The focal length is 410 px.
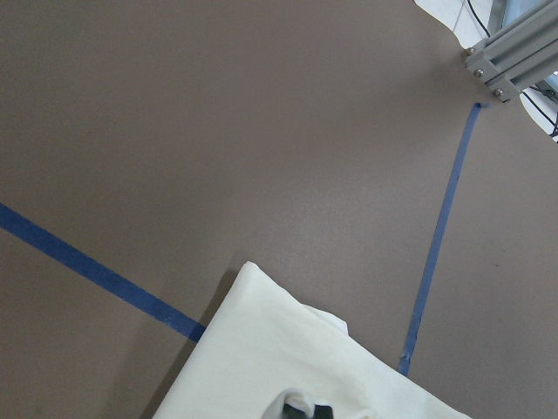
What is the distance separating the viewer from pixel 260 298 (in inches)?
10.28

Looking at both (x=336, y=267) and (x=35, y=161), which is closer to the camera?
(x=35, y=161)

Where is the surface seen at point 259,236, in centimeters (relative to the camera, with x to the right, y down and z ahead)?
(-1.4, 1.6, 27.4)

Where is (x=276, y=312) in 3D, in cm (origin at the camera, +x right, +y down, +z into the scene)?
(-0.2, 6.6, 26.4)

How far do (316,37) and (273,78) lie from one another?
7.0cm

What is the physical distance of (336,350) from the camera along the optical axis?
275 mm

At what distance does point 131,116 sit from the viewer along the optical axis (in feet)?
0.84

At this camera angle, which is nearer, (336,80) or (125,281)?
(125,281)

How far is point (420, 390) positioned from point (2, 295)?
0.904 ft

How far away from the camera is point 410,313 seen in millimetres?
317

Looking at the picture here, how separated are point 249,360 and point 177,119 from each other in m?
0.16

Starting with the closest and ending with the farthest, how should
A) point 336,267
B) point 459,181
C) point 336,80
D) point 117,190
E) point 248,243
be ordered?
1. point 117,190
2. point 248,243
3. point 336,267
4. point 336,80
5. point 459,181

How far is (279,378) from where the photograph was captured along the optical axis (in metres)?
0.25

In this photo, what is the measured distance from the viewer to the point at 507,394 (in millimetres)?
342

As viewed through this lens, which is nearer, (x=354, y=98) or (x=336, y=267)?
(x=336, y=267)

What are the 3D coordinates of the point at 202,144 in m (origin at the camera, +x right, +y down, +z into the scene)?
(-0.052, -0.046, 0.274)

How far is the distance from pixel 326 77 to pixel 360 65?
0.151 ft

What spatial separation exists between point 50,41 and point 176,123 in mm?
88

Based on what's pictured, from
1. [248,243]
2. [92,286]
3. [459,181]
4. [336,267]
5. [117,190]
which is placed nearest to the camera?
[92,286]

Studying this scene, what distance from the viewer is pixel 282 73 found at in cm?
32.5

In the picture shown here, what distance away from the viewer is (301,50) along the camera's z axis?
342 millimetres

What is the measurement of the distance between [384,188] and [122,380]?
0.24 meters

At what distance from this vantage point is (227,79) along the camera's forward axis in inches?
11.75
